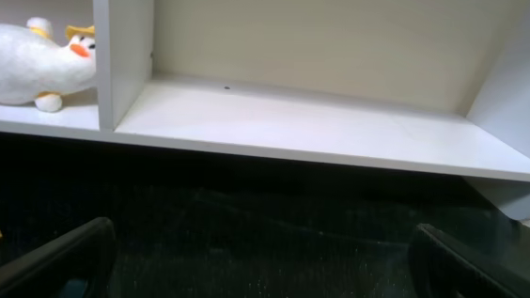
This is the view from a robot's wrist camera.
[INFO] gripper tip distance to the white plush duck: 29 centimeters
